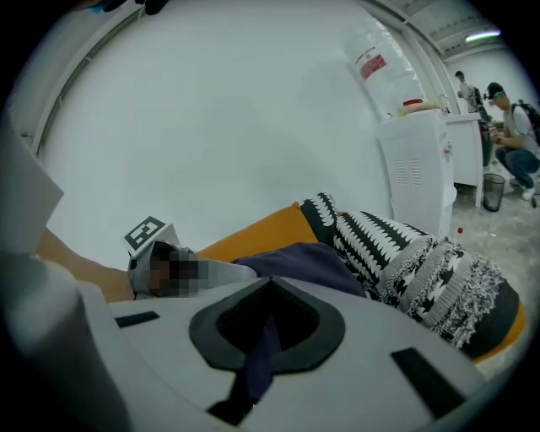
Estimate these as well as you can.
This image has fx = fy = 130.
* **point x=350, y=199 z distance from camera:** 55.7 cm
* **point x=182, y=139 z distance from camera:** 40.5 cm
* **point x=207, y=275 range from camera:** 12.3 cm
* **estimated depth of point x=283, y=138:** 45.9 cm
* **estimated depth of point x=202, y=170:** 44.8 cm
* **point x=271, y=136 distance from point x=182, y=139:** 35.5 cm
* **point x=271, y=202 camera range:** 51.4 cm
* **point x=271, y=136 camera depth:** 45.1 cm
